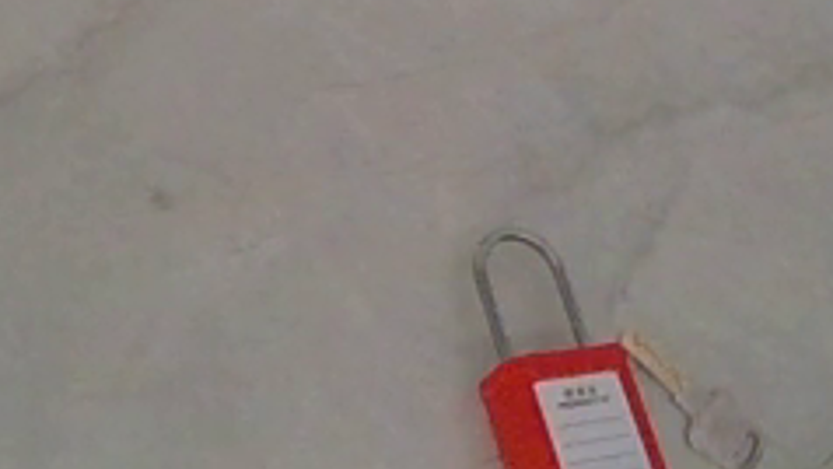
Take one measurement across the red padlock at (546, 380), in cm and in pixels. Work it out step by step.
Actual span ≈ 4.2 cm
Opposite edges: (483, 400), (626, 356)
Span in the image = √((626 − 483)² + (400 − 356)²) = 150 px
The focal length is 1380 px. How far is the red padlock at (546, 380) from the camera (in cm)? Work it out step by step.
Distance = focal length × actual span ÷ span in the image = 1380 × 4.2 ÷ 150 = 38.6 cm
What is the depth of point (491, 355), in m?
0.39
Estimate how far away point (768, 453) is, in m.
0.41
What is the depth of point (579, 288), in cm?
41.6
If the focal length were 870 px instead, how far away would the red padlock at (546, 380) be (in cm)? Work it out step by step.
Distance = focal length × actual span ÷ span in the image = 870 × 4.2 ÷ 150 = 24.4 cm
